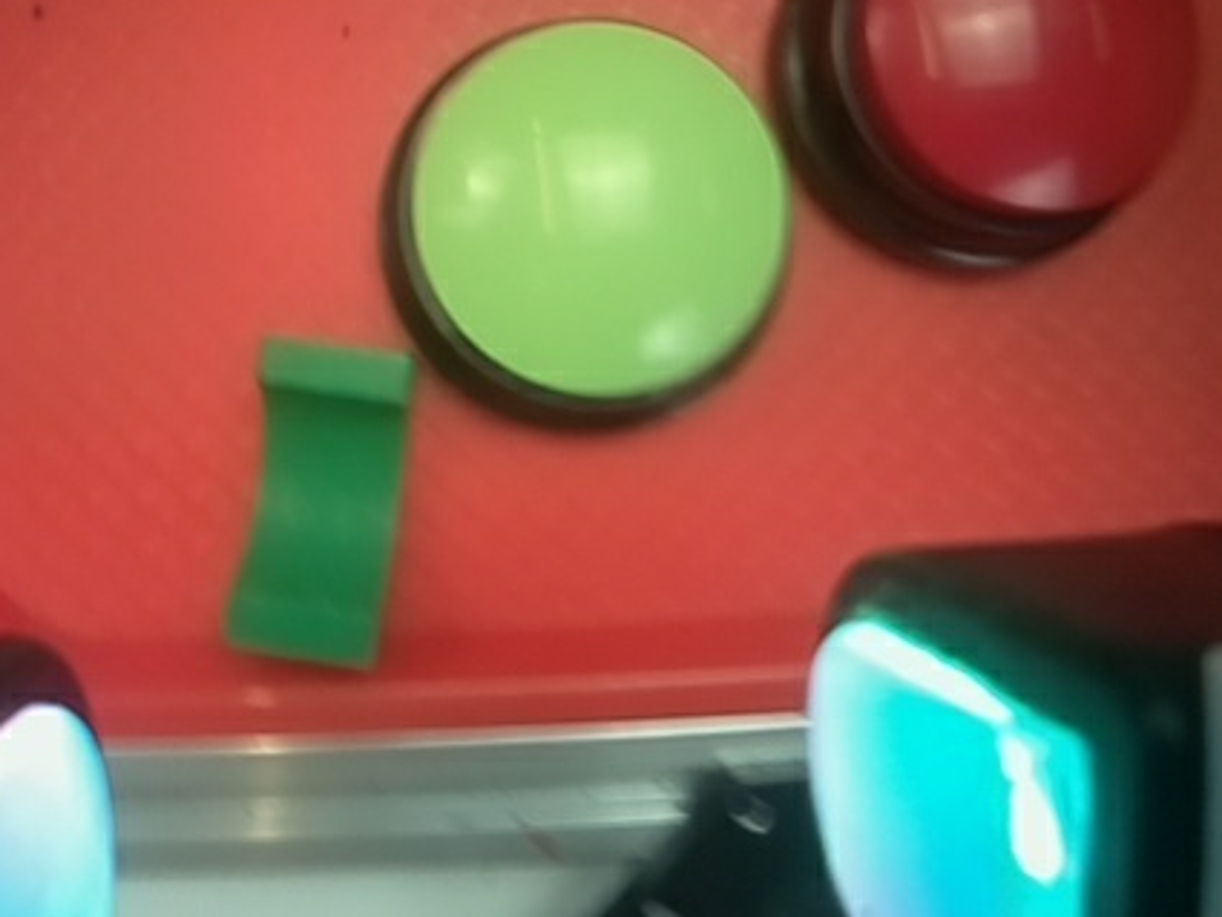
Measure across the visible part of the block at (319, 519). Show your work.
Actual span: about 6.4 cm
Edge pixels: (300, 659), (343, 346)
Span in pixels = sqrt((343 - 300)^2 + (659 - 346)^2) = 316 px
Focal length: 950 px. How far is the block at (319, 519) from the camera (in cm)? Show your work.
Distance = focal length * actual span / span in pixels = 950 * 6.4 / 316 = 19.2 cm
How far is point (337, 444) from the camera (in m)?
0.205
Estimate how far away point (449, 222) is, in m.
0.193
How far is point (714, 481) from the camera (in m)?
0.221
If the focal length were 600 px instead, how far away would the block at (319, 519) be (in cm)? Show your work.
Distance = focal length * actual span / span in pixels = 600 * 6.4 / 316 = 12.2 cm
